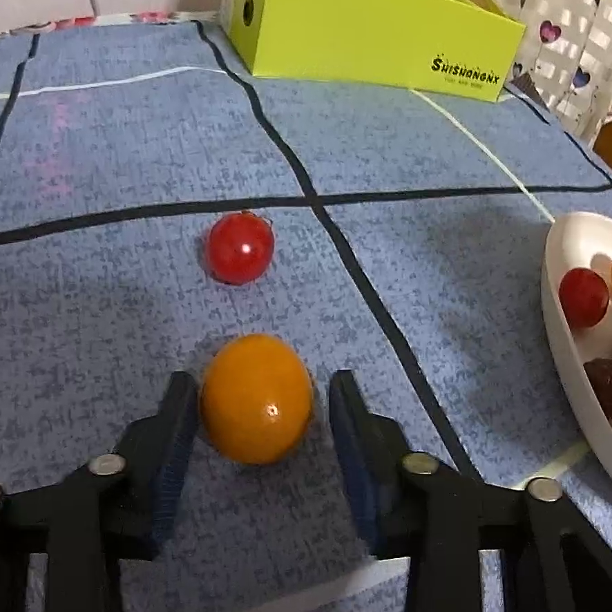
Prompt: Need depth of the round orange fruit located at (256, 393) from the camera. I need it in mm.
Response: It's roughly 104 mm from the lens.

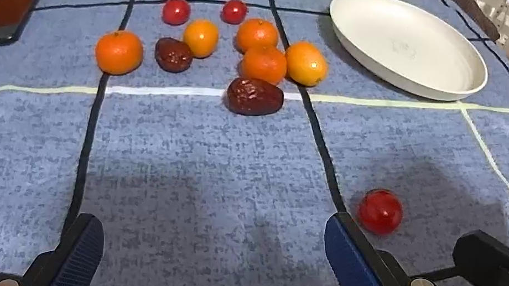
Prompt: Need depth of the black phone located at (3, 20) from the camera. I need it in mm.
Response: It's roughly 328 mm from the lens.

